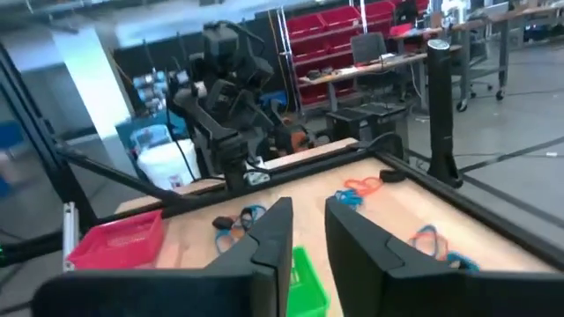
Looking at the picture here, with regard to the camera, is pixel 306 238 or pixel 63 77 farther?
pixel 63 77

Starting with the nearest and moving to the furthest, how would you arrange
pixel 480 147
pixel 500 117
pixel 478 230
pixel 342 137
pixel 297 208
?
pixel 478 230 < pixel 297 208 < pixel 342 137 < pixel 480 147 < pixel 500 117

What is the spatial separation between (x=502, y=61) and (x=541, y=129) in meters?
1.57

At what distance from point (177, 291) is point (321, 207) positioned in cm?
56.7

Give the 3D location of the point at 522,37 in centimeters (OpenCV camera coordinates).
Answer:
(368.5, -189.8, 434.5)

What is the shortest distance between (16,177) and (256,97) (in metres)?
5.11

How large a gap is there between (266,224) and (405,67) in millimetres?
3723

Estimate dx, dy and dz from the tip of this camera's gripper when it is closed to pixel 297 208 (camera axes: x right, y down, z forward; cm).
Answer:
(2.1, 8.3, 50.0)

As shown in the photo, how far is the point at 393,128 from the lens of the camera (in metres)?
2.30

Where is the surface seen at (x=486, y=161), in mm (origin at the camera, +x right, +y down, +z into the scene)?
(1643, 8, 2282)

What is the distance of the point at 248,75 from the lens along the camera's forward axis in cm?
53.4

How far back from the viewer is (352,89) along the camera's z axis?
11.502 ft

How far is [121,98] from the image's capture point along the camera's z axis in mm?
3888

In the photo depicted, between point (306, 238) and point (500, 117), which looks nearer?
point (306, 238)

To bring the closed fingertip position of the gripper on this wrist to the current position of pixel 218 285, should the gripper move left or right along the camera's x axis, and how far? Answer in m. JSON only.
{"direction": "left", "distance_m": 0.018}

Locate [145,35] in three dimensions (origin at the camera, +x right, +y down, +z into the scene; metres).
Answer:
(-1.797, -1.641, 3.710)

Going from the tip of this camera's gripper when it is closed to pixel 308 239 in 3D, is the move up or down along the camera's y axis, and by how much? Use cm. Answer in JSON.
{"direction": "down", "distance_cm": 12.0}

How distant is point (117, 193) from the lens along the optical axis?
3.15 metres

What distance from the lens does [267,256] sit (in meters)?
0.06

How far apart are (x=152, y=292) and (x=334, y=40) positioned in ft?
12.87

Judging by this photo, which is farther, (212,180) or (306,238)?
(212,180)

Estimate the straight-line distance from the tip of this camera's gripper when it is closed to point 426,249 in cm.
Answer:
38.5

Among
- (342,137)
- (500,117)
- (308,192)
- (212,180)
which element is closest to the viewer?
(308,192)

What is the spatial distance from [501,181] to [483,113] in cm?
166.3

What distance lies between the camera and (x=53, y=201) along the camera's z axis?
10.961ft

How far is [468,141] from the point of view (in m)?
2.69

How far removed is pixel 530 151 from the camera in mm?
2272
